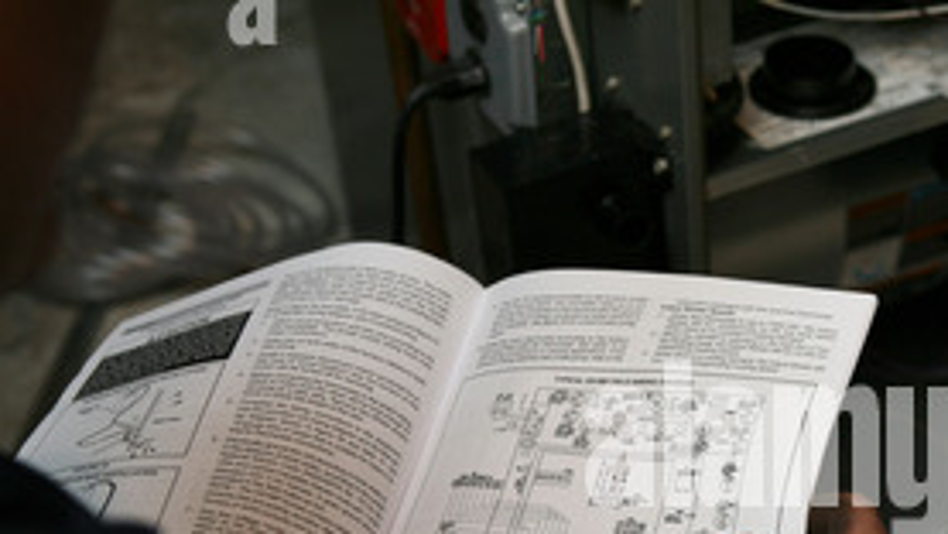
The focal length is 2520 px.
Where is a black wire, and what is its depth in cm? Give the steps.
Location: (408, 114)
Edges: (391, 237), (467, 59)
Span in the image = √((467 - 391)² + (237 - 59)²) = 194 px
True span ≈ 12.2 cm
Depth = focal length · true span / span in the image = 2520 · 12.2 / 194 = 158.5 cm
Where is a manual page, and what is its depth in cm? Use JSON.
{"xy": [621, 504], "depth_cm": 130.3}
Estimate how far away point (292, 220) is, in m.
2.226
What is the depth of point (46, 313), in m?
2.145
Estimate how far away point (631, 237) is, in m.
1.557
